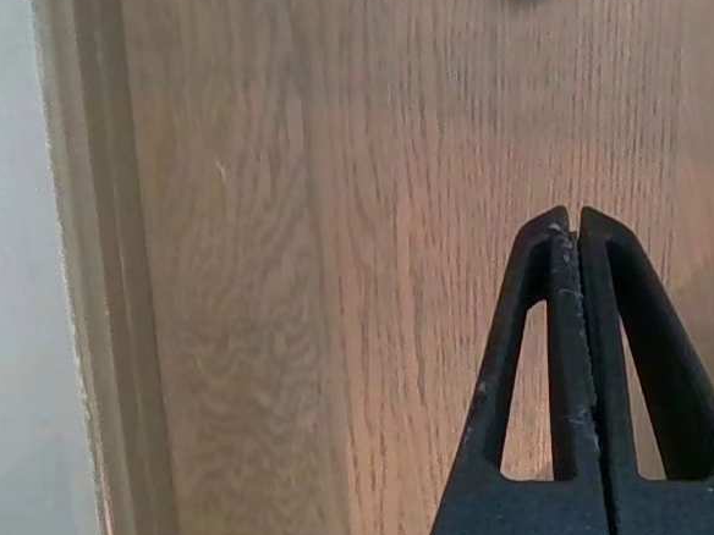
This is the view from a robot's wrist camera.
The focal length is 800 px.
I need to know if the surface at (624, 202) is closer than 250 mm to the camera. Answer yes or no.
no
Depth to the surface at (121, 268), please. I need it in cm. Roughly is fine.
The distance between the lens and the surface at (121, 268) is 56 cm.
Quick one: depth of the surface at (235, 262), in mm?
The surface at (235, 262) lies at roughly 590 mm from the camera.
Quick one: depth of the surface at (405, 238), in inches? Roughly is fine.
The estimated depth of the surface at (405, 238) from the camera is 22 in.
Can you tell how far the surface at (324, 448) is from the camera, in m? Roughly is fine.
Relative to the camera, the surface at (324, 448) sits at a depth of 0.61 m.
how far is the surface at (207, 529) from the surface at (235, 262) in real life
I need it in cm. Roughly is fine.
The distance from the surface at (235, 262) to the surface at (207, 529) is 21 cm.
